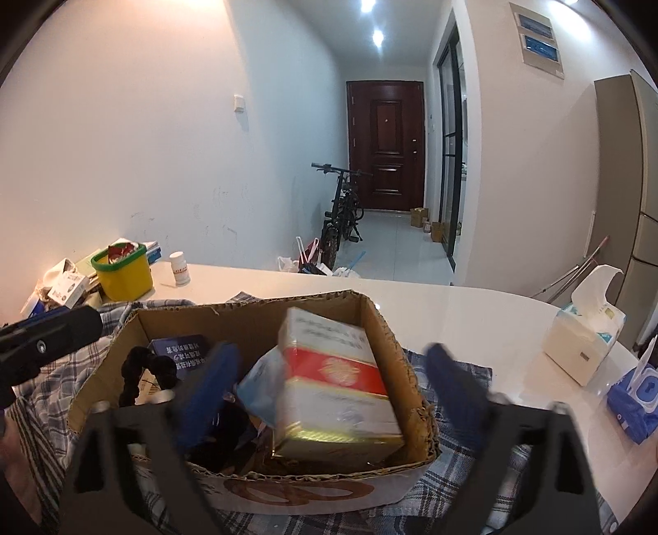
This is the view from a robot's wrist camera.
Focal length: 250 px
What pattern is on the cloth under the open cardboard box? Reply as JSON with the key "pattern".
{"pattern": "plaid"}
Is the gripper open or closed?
The gripper is open.
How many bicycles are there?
There is one bicycle.
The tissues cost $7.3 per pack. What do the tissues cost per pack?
$7.3 per pack
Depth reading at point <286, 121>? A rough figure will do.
1.6m
